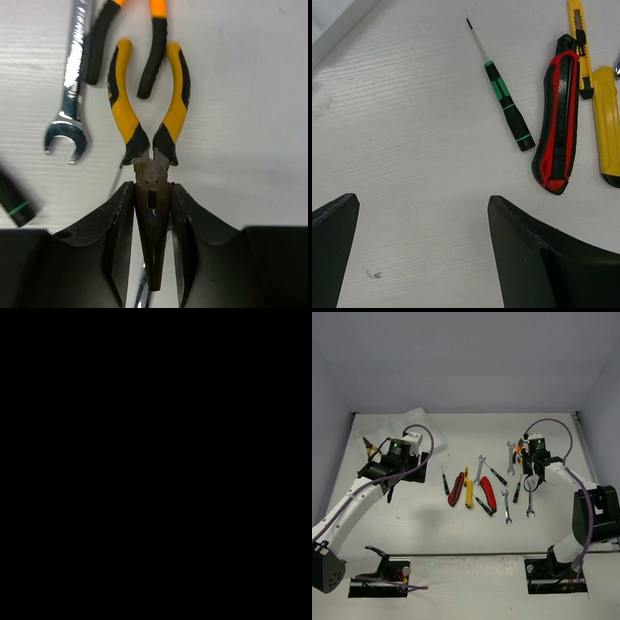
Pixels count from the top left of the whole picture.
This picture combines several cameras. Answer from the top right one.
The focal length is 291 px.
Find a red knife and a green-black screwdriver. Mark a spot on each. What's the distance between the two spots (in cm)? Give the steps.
Red knife: pixel (559, 116), depth ≈ 28.6 cm
Green-black screwdriver: pixel (508, 104), depth ≈ 29.0 cm
Difference across the image ≈ 5.2 cm
Depth difference = 29.0 - 28.6 = 0.4 cm
Distance = √(difference across the image² + depth difference²) = √(5.2² + 0.4²) = 5.2 cm
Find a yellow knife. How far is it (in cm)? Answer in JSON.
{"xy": [607, 116], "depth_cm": 29.2}
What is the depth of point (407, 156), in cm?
30.7
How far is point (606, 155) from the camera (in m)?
0.295
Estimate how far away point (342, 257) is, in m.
0.128
